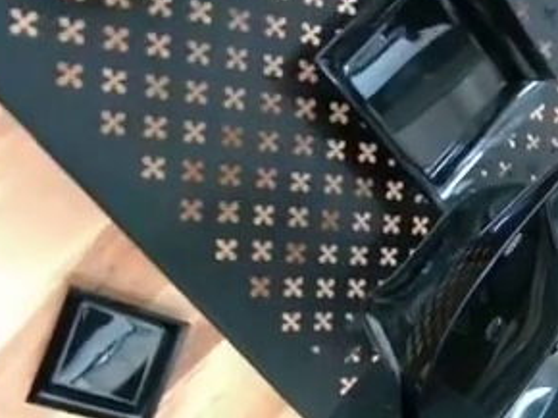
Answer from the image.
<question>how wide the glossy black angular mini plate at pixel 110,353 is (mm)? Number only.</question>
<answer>61</answer>
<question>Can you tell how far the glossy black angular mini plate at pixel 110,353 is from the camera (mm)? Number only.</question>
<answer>322</answer>
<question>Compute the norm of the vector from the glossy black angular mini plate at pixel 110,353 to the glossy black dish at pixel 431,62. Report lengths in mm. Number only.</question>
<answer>220</answer>
